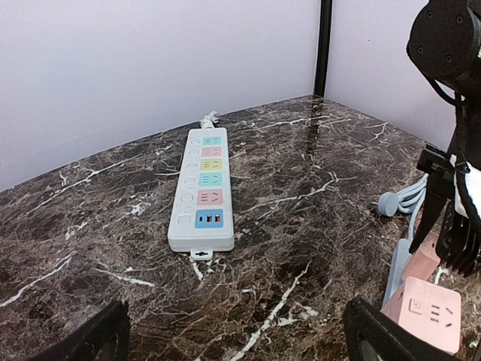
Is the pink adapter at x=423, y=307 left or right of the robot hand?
right
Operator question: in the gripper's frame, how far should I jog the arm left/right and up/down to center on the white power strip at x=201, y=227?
4.3cm left, then 8.5cm down
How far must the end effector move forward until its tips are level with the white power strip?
19.1cm
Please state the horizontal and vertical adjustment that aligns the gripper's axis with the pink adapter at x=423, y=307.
14.1cm right, then 5.9cm down
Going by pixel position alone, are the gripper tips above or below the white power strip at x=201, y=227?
below
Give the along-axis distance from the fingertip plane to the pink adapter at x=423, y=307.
3.0cm
